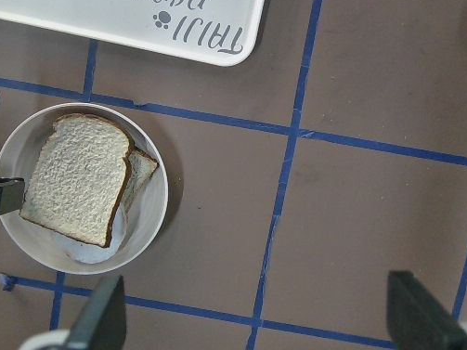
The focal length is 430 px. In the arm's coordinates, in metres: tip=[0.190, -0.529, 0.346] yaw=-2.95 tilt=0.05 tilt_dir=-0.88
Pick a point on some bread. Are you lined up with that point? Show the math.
Bread: at (80, 178)
Where the gripper would land: (240, 162)
Gap right in the image ≈ -0.178 m
Gap up in the image ≈ -0.010 m
Image right, in the arm's axes = (cos(yaw), sin(yaw)) = (cos(-2.95), sin(-2.95)) = (-0.982, -0.190)
Image up, in the arm's axes = (-sin(yaw), cos(yaw)) = (0.190, -0.982)
Move = gap right * image right + gap up * image up = -0.178 * (-0.982, -0.190) + (-0.010) * (0.190, -0.982) = (0.173, 0.044) m
Target = tip + move = (0.190, -0.529) + (0.173, 0.044) = (0.363, -0.485) m
Length of the move = sqrt(0.173^2 + 0.044^2) = 0.179 m
Lined up (within 0.02 m)? 0.179 >= 0.02, so no
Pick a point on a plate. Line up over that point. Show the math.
Plate: at (19, 152)
Where the gripper would land: (240, 162)
Gap right in the image ≈ -0.255 m
Gap up in the image ≈ 0.018 m
Image right, in the arm's axes = (cos(yaw), sin(yaw)) = (cos(-2.95), sin(-2.95)) = (-0.982, -0.190)
Image up, in the arm's axes = (-sin(yaw), cos(yaw)) = (0.190, -0.982)
Move = gap right * image right + gap up * image up = -0.255 * (-0.982, -0.190) + 0.018 * (0.190, -0.982) = (0.254, 0.031) m
Target = tip + move = (0.190, -0.529) + (0.254, 0.031) = (0.444, -0.498) m
Length of the move = sqrt(0.254^2 + 0.031^2) = 0.256 m
Already lined up (within 0.02 m)? 0.256 >= 0.02, so no
